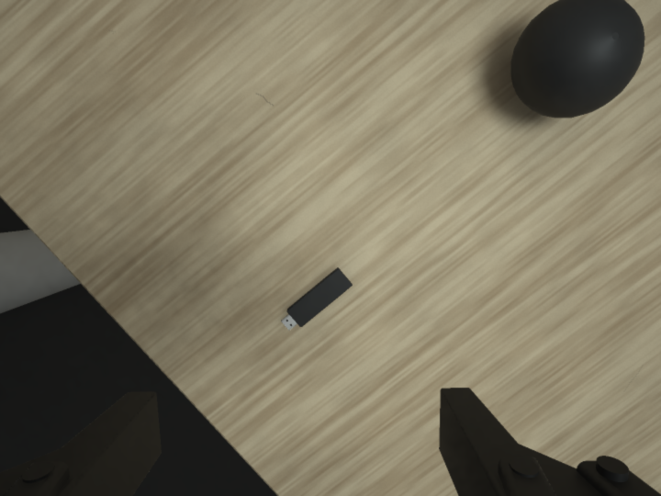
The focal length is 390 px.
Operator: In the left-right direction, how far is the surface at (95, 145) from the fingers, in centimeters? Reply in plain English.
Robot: The left-right offset of the surface at (95, 145) with respect to the end effector is 13 cm left.
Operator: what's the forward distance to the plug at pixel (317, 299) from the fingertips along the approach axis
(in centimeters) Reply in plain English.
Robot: The approach-axis offset between the TCP and the plug at pixel (317, 299) is 13 cm.
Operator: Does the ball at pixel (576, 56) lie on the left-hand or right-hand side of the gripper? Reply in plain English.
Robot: To grasp the ball at pixel (576, 56), the jaws have to slide right.
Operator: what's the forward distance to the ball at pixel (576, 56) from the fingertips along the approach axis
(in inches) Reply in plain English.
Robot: Only counting the approach direction, the ball at pixel (576, 56) is forward of the fingertip plane by 4 in.
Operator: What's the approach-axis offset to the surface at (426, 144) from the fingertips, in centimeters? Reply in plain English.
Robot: The remaining forward travel before the fingers are even with the surface at (426, 144) is 14 cm.
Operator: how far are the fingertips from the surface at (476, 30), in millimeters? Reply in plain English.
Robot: The surface at (476, 30) is located 225 mm from the end effector's fingertips.
